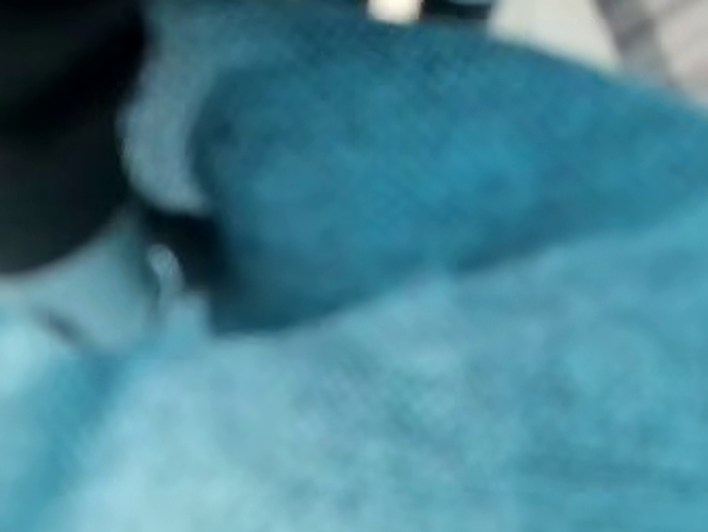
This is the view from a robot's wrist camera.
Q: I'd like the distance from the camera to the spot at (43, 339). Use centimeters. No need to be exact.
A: approx. 10 cm
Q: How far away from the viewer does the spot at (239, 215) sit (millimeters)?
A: approx. 91 mm
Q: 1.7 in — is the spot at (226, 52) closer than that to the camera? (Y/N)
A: N
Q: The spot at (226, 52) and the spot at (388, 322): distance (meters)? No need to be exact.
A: approx. 0.04 m
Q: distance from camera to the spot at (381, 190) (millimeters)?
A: approx. 88 mm
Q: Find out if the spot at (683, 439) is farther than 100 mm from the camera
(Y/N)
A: N
